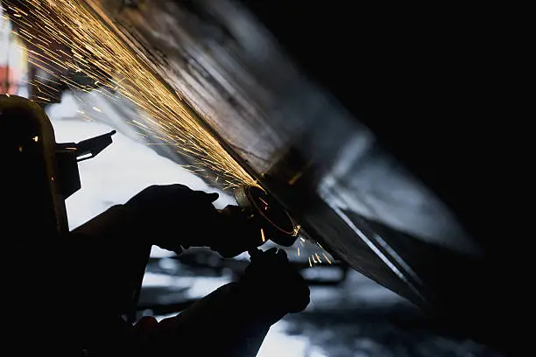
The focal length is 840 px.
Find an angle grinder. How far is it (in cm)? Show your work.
Position in the image: (266, 216)
Opposite edges: (240, 186), (291, 245)
Size in pixels = √((291 - 240)² + (245 - 186)²) = 78 px
Real size ≈ 12.5 cm
Depth = focal length × real size / size in pixels = 840 × 12.5 / 78 = 134.6 cm
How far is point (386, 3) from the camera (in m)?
0.85
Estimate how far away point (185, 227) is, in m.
1.34
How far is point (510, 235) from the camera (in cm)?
99.5
